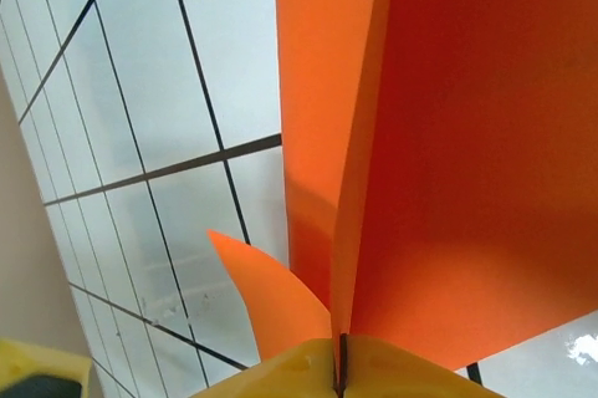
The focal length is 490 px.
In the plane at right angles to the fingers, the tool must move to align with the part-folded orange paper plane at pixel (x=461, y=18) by 0.9 in right and 2.3 in up.
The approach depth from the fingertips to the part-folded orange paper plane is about 1.3 in.
